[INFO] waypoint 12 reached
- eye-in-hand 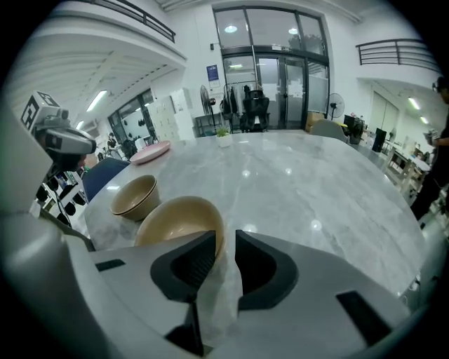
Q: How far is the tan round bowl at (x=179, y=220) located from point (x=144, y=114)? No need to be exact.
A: 505 cm
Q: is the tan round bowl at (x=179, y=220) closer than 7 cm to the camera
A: No
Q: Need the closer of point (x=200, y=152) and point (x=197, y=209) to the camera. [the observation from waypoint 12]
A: Point (x=197, y=209)
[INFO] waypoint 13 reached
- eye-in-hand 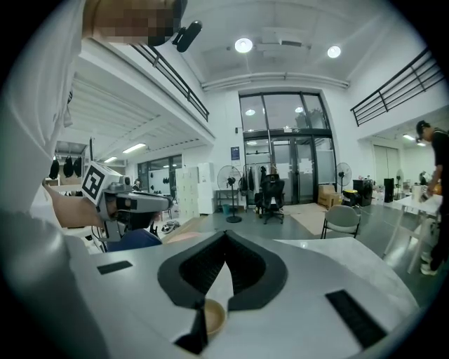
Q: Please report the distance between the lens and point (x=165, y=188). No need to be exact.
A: 455 cm
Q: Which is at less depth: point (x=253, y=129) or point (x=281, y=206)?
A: Point (x=281, y=206)
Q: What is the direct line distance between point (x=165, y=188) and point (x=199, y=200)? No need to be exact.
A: 231 cm
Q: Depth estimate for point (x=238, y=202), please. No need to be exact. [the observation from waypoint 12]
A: 19 cm
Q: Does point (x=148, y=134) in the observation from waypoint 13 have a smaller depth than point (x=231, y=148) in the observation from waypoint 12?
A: No
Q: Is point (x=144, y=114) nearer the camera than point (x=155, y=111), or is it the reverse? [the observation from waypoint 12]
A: Point (x=155, y=111)
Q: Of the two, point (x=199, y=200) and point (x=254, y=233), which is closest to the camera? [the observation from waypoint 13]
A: Point (x=254, y=233)
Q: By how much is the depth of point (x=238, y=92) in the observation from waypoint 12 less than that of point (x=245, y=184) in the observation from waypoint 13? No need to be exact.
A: 103 cm
